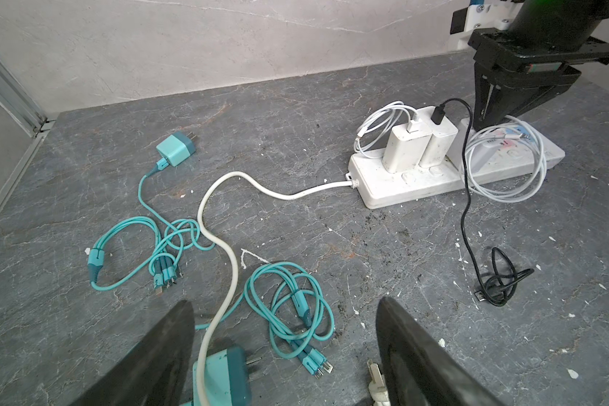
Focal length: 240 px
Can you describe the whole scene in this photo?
A white power strip lies on a scuffed grey surface with white adapters plugged in and white and black cables around it. Teal cords and teal plugs or adapters are scattered to the left and in the foreground. Dark gripper fingers show at the bottom edge, and another black gripper reaches in at the upper right.
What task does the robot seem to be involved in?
Handling plugs and cables around a power strip
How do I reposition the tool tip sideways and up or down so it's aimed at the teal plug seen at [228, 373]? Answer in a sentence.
In the plane at right angles to the fingers, the tool must move to align with the teal plug seen at [228, 373] by 5 cm to the left and 15 cm down.
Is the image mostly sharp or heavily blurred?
Mostly sharp
